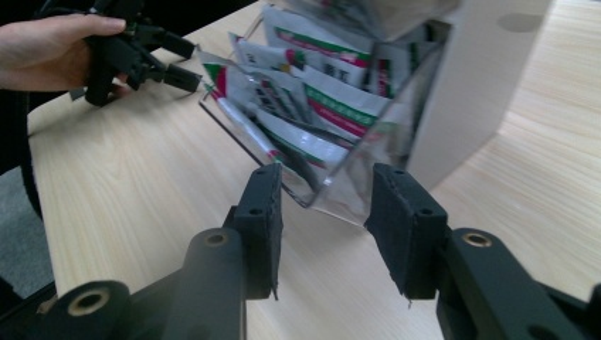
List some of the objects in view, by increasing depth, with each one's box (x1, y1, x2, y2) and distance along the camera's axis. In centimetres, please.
1. white sachet packet: [247, 103, 349, 183]; 15.2 cm
2. white sachet packet: [262, 6, 374, 88]; 15.3 cm
3. white sachet packet: [299, 67, 390, 143]; 15.9 cm
4. white panel: [407, 0, 551, 188]; 15.9 cm
5. white sachet packet: [228, 33, 305, 72]; 19.5 cm

